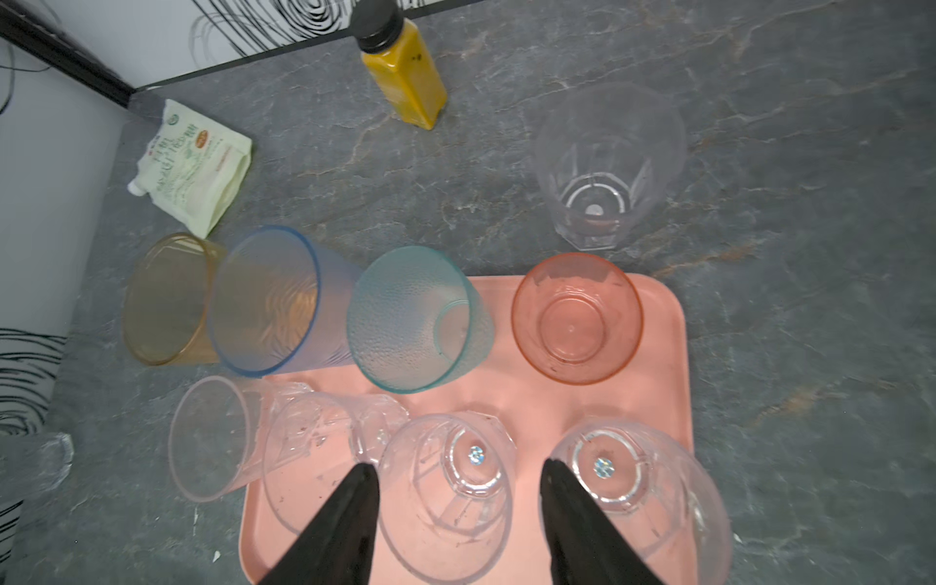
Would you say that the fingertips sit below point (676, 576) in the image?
No.

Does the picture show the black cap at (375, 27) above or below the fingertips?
Above.

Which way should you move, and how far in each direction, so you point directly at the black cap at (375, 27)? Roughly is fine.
0.06 meters to the left, 0.14 meters up.

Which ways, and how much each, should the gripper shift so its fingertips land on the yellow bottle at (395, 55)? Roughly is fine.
0.05 meters to the left, 0.13 meters up, 0.26 meters forward.

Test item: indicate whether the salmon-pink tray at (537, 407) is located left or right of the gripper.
Right.

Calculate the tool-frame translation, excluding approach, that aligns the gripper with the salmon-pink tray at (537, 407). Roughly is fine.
0.07 meters to the right, 0.11 meters down.

